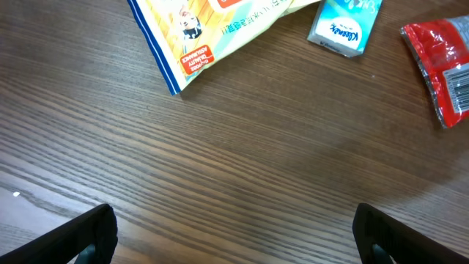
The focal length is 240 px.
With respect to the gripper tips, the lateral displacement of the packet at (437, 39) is 20.7 centimeters right.
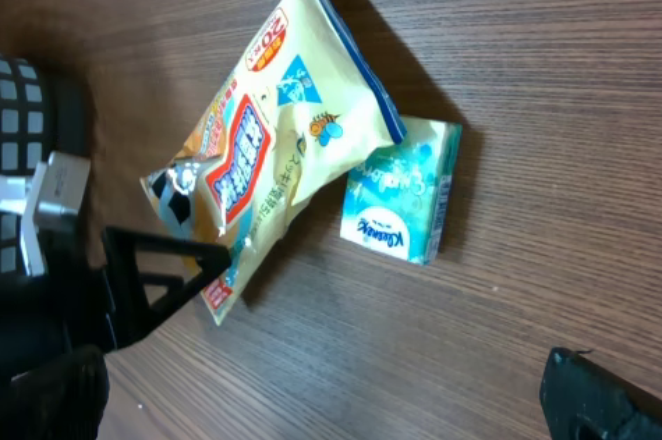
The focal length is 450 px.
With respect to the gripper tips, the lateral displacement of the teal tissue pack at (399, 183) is 3.8 centimeters right.
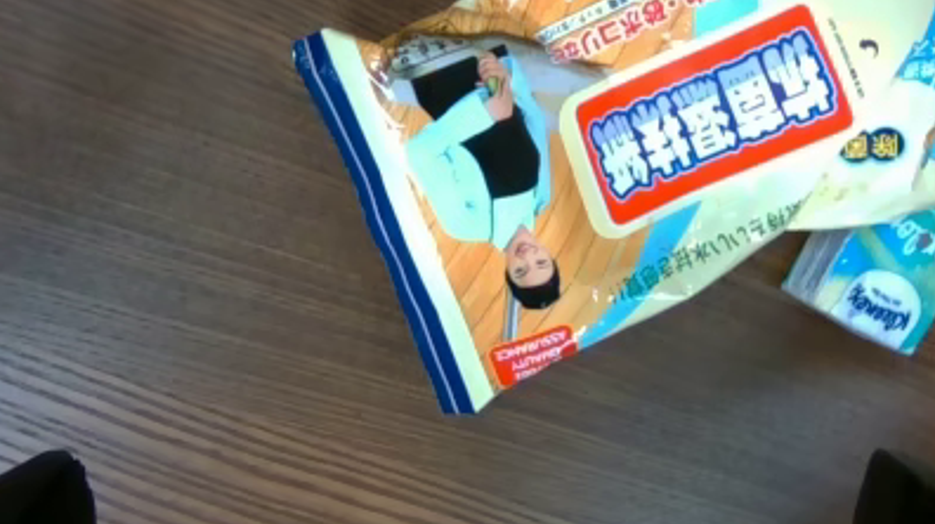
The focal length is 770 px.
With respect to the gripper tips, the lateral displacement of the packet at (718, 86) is 7.8 centimeters right.
